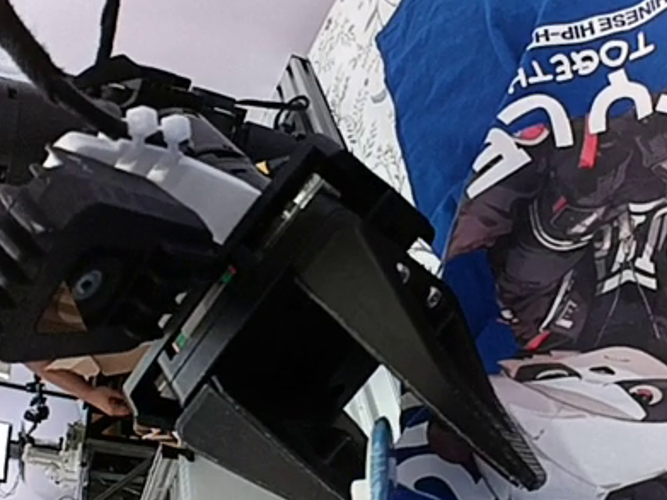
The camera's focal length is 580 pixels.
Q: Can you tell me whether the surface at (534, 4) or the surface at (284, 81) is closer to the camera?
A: The surface at (534, 4).
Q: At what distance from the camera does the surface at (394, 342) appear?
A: About 13.2cm.
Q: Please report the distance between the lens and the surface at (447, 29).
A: About 37.0cm.
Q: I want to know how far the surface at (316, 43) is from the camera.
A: About 63.9cm.
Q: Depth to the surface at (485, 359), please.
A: About 20.7cm.
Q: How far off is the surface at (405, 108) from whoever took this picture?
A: About 39.7cm.
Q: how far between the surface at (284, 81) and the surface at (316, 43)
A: About 9.0cm.
